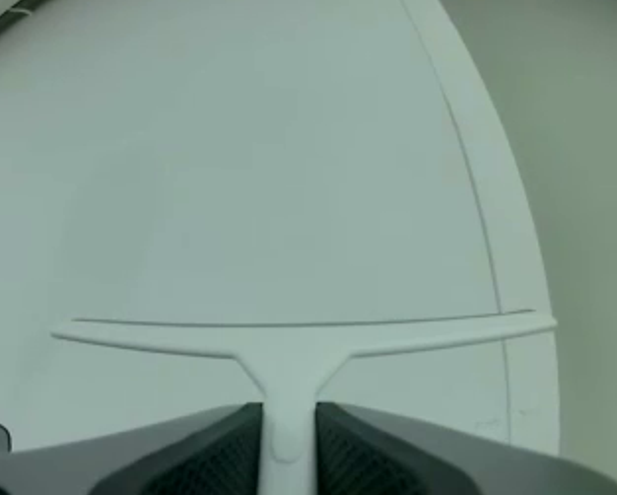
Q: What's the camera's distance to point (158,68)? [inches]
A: 23.9in
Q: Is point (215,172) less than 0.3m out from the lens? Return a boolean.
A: false
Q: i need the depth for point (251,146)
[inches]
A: 20.4in
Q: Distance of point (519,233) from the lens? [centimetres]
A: 43.2cm
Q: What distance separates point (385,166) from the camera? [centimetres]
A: 48.4cm
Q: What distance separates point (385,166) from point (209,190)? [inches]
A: 12.0in
